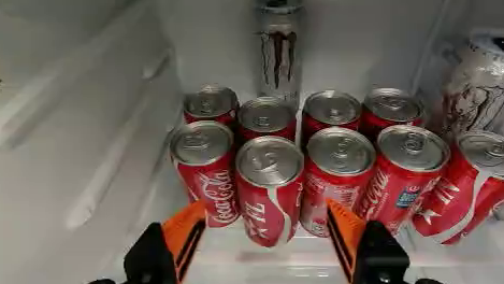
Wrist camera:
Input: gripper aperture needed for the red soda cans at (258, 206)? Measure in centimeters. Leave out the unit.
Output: 5.0
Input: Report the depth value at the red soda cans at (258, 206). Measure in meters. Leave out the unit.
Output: 0.200
